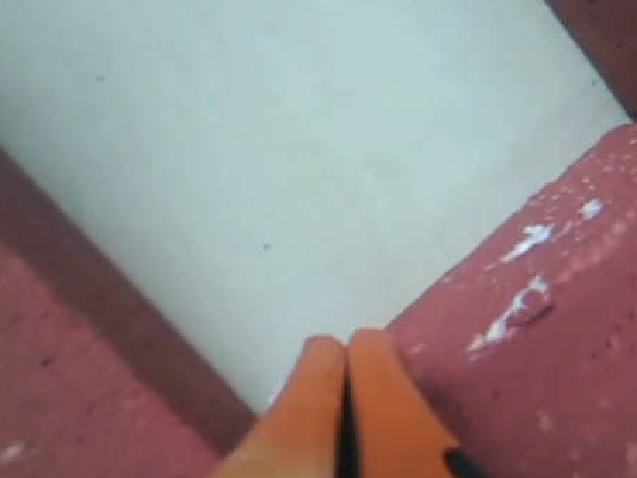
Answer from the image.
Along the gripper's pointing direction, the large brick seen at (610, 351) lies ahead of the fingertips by 2.9 cm.
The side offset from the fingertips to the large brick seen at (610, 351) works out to 5.7 cm right.
